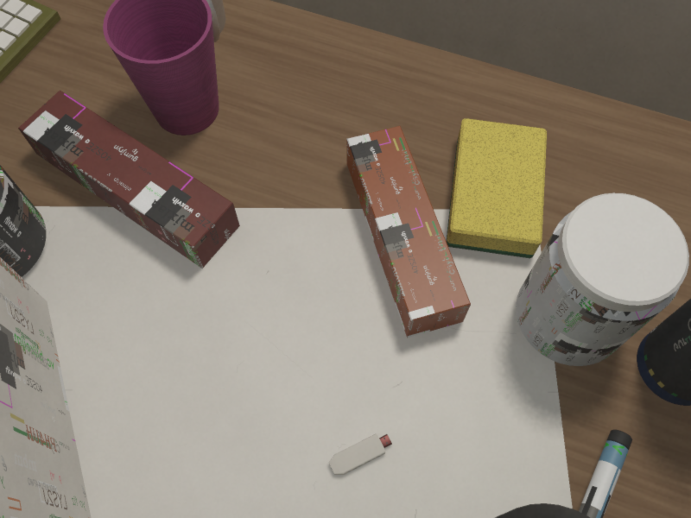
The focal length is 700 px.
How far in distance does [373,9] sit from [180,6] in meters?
0.389

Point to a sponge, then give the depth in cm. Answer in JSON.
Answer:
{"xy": [497, 188], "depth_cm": 56.8}

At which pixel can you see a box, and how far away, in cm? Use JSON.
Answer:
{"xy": [131, 178], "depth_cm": 56.0}

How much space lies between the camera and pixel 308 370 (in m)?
0.534

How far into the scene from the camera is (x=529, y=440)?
511 millimetres

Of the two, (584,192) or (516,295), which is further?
(584,192)

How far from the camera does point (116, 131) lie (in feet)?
1.899

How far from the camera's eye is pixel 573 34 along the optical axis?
81.9 cm

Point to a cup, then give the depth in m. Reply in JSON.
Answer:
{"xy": [175, 78], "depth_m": 0.545}

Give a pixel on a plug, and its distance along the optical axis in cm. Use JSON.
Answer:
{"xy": [359, 454], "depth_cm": 50.1}

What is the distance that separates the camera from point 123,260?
57.4 centimetres

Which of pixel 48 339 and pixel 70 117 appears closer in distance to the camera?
pixel 48 339

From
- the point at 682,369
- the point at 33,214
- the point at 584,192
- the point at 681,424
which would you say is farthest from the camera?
the point at 584,192

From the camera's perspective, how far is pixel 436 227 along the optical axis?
0.541 m

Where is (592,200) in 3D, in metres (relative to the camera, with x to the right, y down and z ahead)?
(0.161, -0.038, 0.452)

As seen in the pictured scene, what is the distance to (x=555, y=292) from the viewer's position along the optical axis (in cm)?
45.8

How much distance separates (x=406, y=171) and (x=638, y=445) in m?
0.271

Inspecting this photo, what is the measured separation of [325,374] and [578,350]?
18.7 cm

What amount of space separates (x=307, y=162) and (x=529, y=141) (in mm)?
191

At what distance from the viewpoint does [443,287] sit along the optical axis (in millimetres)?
520

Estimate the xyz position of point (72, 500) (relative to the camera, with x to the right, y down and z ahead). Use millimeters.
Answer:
(-182, 161, 464)
